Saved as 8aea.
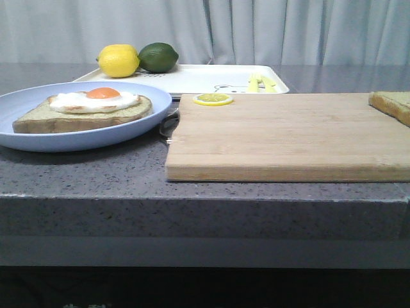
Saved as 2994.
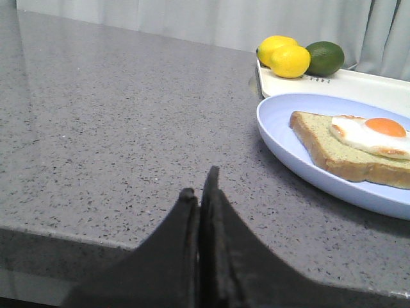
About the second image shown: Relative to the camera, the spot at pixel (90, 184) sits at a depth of 9.0 inches.
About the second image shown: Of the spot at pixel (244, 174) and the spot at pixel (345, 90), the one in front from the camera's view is the spot at pixel (244, 174).
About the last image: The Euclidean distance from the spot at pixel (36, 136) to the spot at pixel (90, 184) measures 3.3 inches.
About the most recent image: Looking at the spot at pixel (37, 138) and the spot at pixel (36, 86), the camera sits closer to the spot at pixel (37, 138).
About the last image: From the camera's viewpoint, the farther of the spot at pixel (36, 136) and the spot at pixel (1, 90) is the spot at pixel (1, 90).
